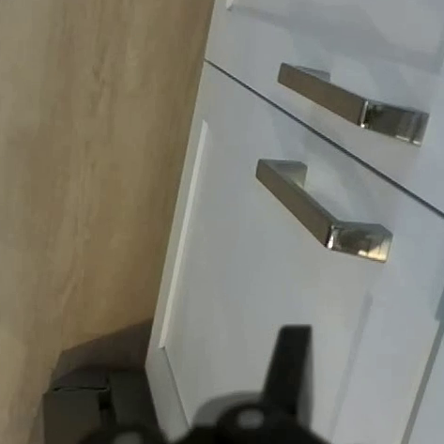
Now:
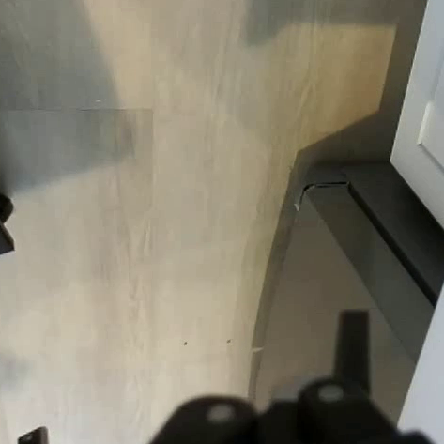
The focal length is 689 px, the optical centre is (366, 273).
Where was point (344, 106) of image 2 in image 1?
[117, 308]
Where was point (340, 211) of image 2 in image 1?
[77, 418]
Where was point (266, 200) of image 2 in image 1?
[21, 404]
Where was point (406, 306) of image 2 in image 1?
out of view
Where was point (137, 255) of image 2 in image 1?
out of view
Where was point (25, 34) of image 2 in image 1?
out of view
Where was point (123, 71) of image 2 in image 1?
out of view
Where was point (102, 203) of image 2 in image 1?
out of view
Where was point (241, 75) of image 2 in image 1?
out of view
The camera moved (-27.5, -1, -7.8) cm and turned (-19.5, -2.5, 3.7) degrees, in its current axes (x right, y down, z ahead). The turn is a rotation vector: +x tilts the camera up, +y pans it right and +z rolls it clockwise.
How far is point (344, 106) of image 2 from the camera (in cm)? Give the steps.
Match in image 1: (117, 308)
Lens distortion: small
Corrected for the turn = (117, 308) rotated by (19.5, 2.5, -3.7) degrees = (137, 85)
Disparity in x = 137 - 344 = -207 px
Pixels from centre = 137 - 366 = -229 px
Depth = (focal length * move right - pixels from centre * move ahead) / disparity = (689 * (-27.5) - (-229) * (-7.8)) / (-207) = (-18947.5 - 1786.2) / (-207) = -20733.7 / (-207) = 100.2 cm
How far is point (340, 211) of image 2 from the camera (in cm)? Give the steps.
Match in image 1: (77, 418)
Lens distortion: small
Corrected for the turn = (77, 418) rotated by (19.5, 2.5, -3.7) degrees = (119, 197)
Disparity in x = 119 - 340 = -221 px
Pixels from centre = 119 - 366 = -247 px
Depth = (focal length * move right - pixels from centre * move ahead) / disparity = (689 * (-27.5) - (-247) * (-7.8)) / (-221) = (-18947.5 - 1926.6) / (-221) = -20874.1 / (-221) = 94.5 cm
